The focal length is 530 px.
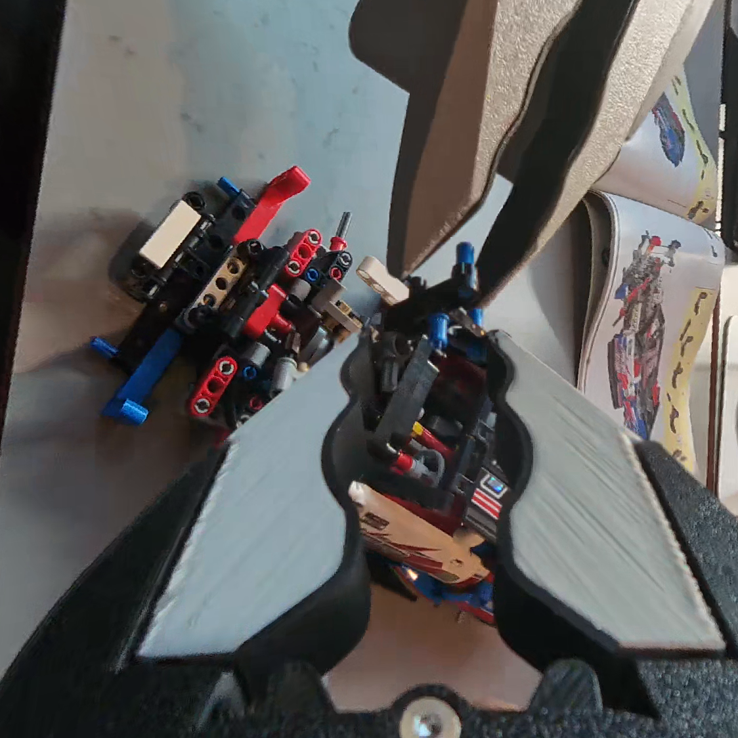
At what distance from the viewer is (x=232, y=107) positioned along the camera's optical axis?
0.233 metres

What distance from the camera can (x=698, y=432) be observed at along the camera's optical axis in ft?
1.643

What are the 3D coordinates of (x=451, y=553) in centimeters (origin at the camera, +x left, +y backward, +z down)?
(-3.8, -22.9, 8.3)

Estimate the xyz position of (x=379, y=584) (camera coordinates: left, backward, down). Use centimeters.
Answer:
(-0.8, -26.4, 11.0)

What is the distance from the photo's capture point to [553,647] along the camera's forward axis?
0.065 meters

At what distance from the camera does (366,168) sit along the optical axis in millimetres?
271

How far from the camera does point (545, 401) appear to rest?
102 mm

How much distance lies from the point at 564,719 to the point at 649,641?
1.7 centimetres

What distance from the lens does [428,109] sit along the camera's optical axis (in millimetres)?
111

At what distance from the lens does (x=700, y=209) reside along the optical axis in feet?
1.470

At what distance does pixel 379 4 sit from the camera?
0.443 ft

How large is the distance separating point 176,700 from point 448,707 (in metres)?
0.029

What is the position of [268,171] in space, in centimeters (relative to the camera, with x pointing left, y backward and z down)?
(4.1, -24.1, -8.5)

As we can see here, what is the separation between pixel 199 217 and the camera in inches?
7.67
